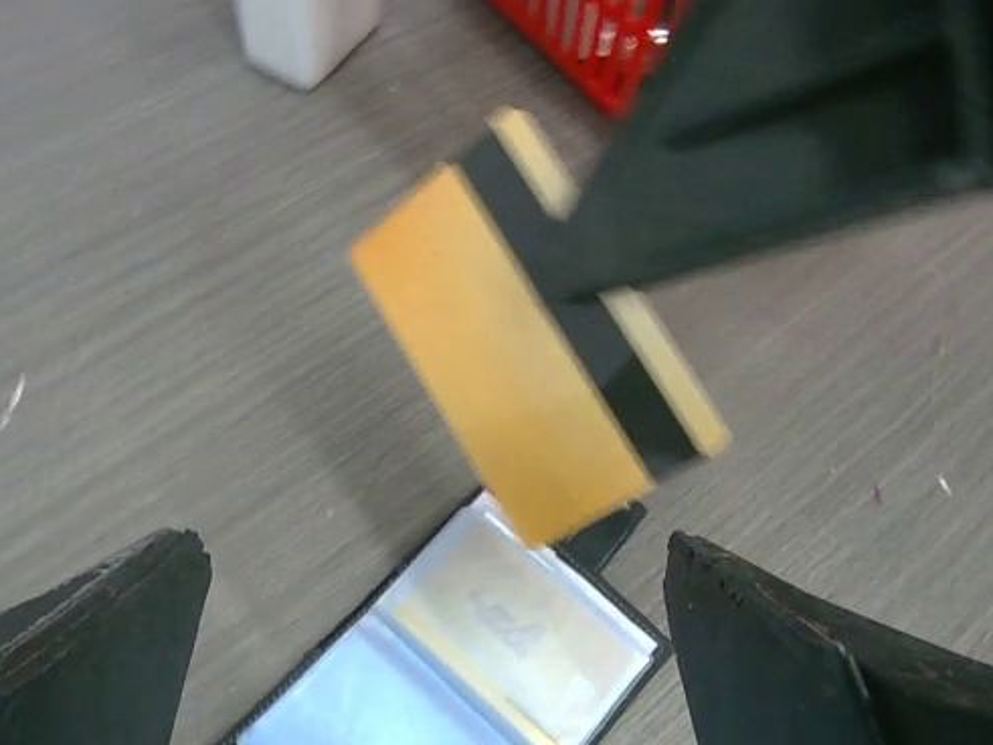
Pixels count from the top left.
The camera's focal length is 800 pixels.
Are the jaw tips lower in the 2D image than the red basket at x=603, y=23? Yes.
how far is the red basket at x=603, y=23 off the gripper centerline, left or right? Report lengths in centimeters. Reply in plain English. The TCP must translate sideways to align with the red basket, by 8.3 cm to the right.
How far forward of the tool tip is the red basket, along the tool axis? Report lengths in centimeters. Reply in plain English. Depth-wise, along the approach, the red basket lies in front of the fingers by 33.6 cm.
